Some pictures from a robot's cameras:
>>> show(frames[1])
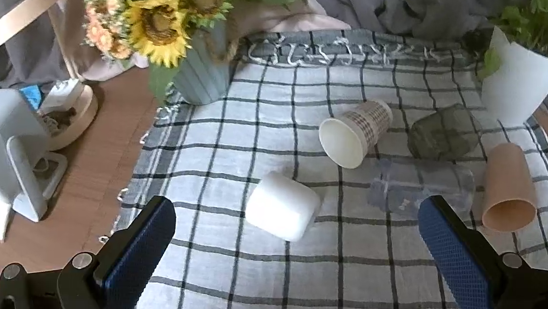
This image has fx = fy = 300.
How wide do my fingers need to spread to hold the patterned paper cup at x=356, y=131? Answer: Probably around 6.5 centimetres.
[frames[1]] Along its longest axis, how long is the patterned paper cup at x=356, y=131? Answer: Around 10.3 centimetres, longest side.
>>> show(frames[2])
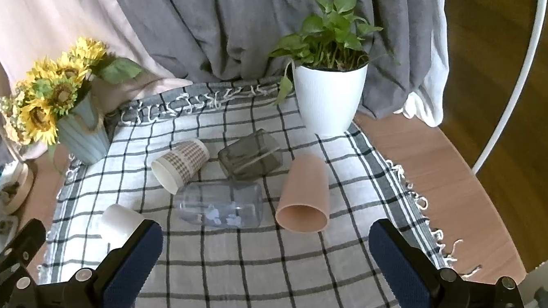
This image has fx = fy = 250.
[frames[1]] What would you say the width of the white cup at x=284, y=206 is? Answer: Roughly 6.9 centimetres.
